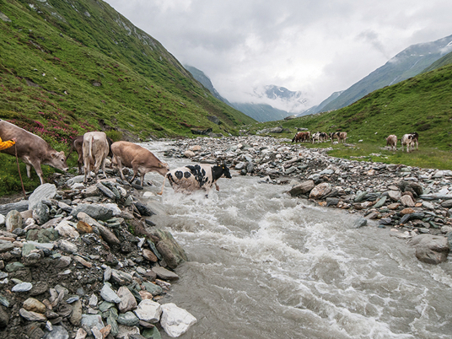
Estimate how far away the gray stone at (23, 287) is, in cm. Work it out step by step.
Opposite edges: (12, 287), (32, 287)
Actual span ≈ 35.6 cm
Span in the image = 32 − 12 = 20 px
Focal length ≈ 230 px
Depth = focal length × actual span ÷ span in the image = 230 × 35.6 ÷ 20 = 409.4 cm
